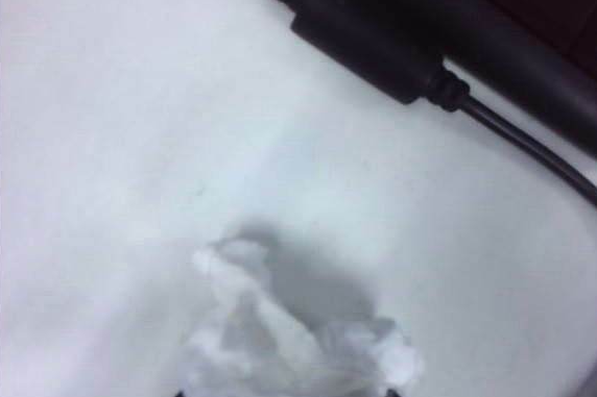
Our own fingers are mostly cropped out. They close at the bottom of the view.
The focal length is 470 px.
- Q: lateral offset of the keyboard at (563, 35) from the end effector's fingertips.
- Right 6.2 cm.
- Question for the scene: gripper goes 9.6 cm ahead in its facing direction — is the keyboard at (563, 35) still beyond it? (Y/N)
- N.
